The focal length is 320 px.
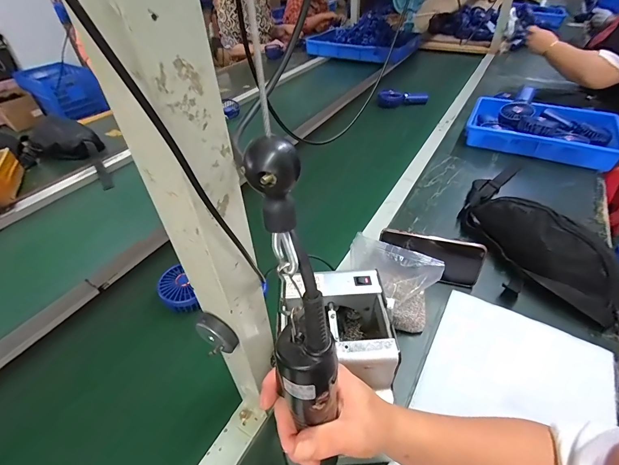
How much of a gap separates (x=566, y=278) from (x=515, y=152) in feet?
1.53

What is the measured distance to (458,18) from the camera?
176.5 cm

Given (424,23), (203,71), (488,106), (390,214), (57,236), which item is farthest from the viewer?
(424,23)

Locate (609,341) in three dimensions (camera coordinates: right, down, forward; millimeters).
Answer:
(444, 161, 478)

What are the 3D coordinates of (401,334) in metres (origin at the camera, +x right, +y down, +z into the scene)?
(0.143, 0.159, 0.504)

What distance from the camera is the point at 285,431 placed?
26.1cm

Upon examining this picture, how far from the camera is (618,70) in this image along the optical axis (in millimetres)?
1101

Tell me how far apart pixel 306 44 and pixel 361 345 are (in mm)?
1788

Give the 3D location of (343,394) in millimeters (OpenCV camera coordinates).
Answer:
(28, 132, 264)

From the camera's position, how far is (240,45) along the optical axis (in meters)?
1.81

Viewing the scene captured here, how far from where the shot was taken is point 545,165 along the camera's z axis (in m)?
0.84

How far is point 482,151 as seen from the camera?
0.90 metres

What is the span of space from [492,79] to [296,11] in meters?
1.57

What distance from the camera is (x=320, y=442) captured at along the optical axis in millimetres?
222

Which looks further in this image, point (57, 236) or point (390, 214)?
point (57, 236)

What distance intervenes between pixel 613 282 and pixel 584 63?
42.34 inches

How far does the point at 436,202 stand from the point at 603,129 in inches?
21.52

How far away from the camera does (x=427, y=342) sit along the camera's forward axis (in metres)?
0.49

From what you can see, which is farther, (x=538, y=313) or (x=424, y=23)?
(x=424, y=23)

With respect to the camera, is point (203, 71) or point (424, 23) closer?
point (203, 71)

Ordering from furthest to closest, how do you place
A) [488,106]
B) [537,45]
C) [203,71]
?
[537,45]
[488,106]
[203,71]

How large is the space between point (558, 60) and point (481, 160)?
0.74 m

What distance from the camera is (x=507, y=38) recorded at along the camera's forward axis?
1.61 m
